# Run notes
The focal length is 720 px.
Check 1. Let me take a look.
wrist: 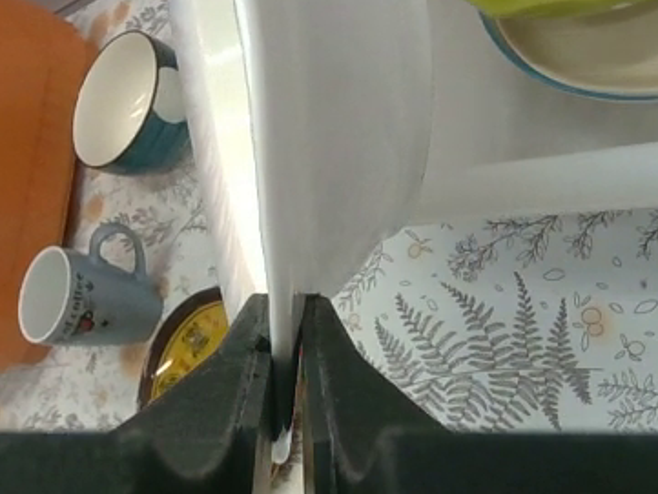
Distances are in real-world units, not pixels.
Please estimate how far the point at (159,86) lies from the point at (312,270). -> 41cm or so.
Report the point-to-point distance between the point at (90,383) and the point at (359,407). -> Estimated: 55cm.
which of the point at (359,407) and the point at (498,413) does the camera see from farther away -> The point at (498,413) is farther.
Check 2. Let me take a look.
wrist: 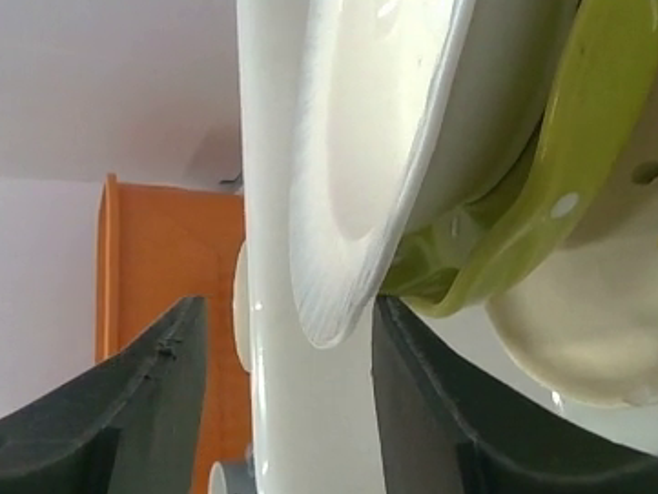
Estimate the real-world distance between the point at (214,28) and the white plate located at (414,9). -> Somewhere around 34cm.
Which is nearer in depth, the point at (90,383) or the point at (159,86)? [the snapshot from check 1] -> The point at (159,86), by the look of it.
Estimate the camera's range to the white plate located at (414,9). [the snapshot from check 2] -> I'd estimate 25cm.
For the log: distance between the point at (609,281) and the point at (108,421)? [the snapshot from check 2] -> Close to 16cm.
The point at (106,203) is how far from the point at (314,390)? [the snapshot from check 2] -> 45cm
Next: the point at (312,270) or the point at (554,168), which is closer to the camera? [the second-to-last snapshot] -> That would be the point at (312,270).
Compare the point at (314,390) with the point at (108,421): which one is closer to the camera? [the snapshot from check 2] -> The point at (108,421) sits closer.
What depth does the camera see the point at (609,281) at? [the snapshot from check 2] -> It's roughly 20cm from the lens.
